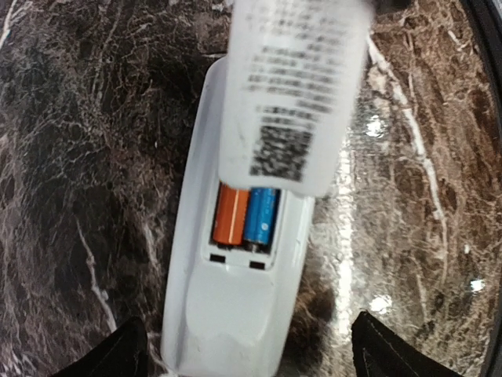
- Camera-relative depth: does the labelled white cover at (x=296, y=51) move closer or farther to get to the orange battery? Answer in JSON.
- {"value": "farther"}
- On screen, must the labelled white cover at (x=296, y=51) move down or up to reach the orange battery? Answer in JSON.
- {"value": "down"}
